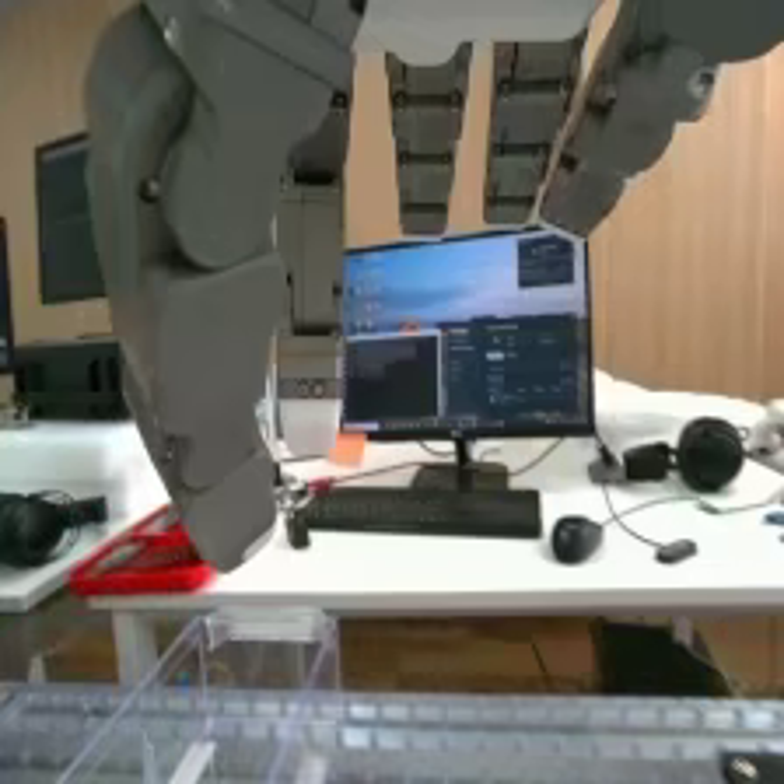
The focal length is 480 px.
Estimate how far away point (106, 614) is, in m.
0.702
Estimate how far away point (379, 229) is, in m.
2.689
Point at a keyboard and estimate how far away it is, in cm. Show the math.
Pixel: (362, 509)
Edge pixels: (302, 508), (540, 515)
Size in pixels = √((540 − 302)² + (515 − 508)²) = 238 px
True size ≈ 43.4 cm
Depth = focal length × true size ÷ size in pixels = 480 × 43.4 ÷ 238 = 87.5 cm
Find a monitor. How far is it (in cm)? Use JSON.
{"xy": [481, 337], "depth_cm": 98.8}
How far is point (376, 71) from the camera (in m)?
2.623
